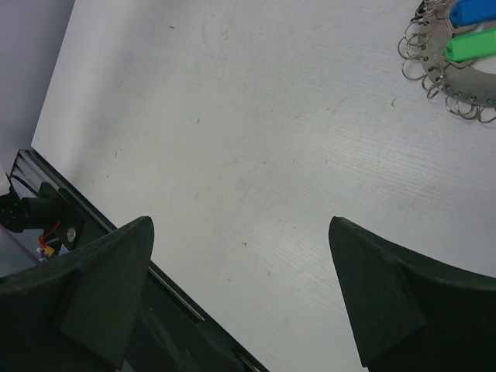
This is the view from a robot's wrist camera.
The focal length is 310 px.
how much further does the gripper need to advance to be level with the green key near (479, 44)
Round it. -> Approx. 17 cm.
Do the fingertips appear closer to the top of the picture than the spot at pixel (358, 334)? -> Yes.
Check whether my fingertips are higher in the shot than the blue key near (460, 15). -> No.
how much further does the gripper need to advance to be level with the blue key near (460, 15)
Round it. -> Approx. 20 cm.
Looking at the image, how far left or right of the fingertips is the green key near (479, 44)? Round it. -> 20 cm to the right.
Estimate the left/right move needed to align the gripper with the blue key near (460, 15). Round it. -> 19 cm to the right.
